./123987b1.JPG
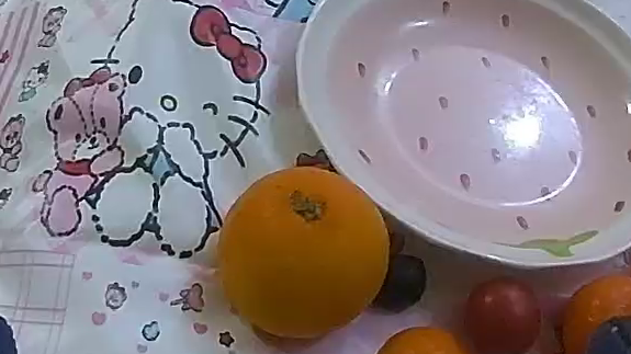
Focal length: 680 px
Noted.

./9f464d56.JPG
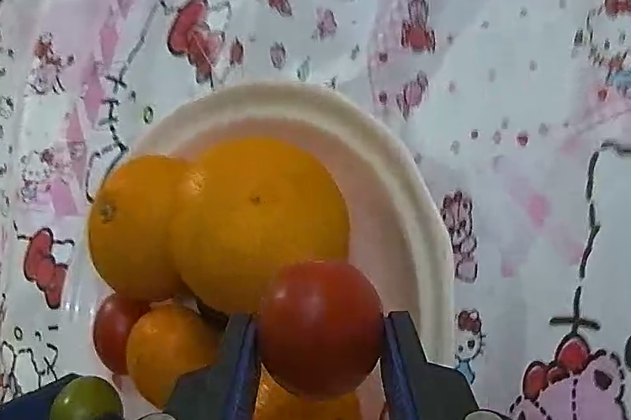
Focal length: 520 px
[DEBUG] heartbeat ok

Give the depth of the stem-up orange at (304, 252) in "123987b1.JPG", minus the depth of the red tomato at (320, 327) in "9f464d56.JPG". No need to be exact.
11 cm
